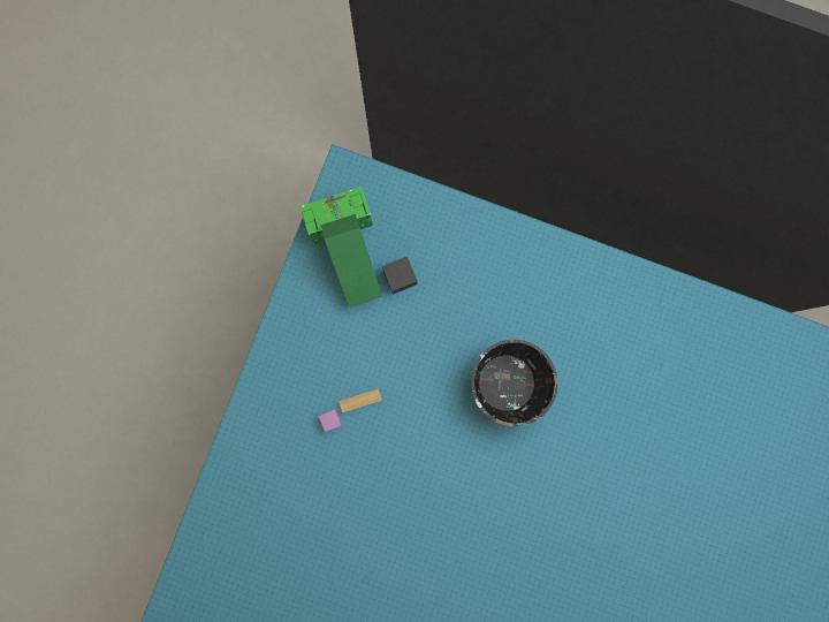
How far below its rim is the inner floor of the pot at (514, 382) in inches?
3.2 inches
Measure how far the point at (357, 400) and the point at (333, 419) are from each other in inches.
1.9 inches
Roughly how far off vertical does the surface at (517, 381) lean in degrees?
90 deg
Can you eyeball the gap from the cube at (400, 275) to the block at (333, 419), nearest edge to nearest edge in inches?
7.8 inches
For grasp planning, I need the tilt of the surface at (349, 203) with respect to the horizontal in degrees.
0 deg
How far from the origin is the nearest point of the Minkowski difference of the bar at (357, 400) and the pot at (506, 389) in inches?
5.6 inches
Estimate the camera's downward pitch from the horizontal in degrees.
84 deg
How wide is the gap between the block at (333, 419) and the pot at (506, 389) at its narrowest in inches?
8.1 inches
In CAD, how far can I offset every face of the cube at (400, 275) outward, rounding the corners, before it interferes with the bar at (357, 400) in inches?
5.9 inches
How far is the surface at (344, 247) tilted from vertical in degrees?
49 deg
